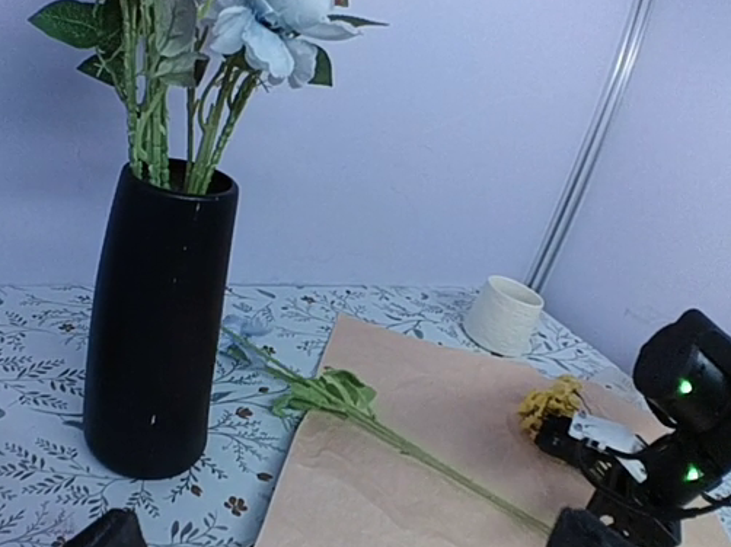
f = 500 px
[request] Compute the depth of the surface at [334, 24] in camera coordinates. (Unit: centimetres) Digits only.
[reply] 22.2
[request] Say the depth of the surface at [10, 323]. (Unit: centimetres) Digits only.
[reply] 39.9
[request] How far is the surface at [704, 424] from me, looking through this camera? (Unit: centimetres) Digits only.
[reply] 27.3
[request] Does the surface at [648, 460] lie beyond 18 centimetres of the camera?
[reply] Yes.
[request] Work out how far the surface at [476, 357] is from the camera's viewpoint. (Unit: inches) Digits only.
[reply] 25.6
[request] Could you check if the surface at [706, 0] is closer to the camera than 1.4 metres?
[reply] Yes.
